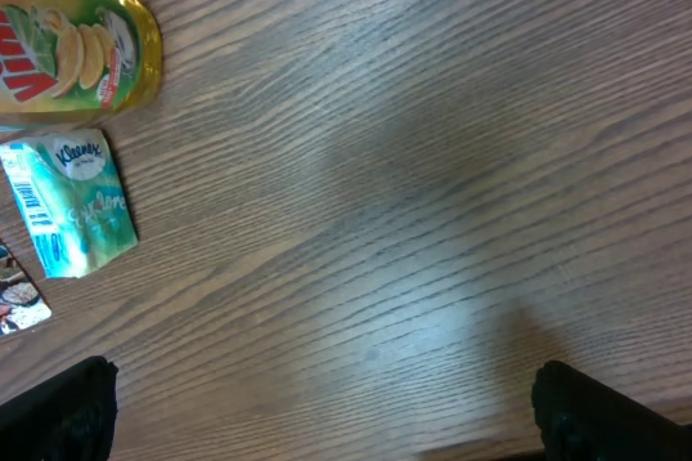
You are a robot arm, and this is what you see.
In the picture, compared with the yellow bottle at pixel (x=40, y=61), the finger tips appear lower.
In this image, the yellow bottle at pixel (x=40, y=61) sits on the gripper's left.
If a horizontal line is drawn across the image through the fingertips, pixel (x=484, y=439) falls below it.
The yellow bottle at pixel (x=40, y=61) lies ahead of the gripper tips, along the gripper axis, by 0.092 metres.
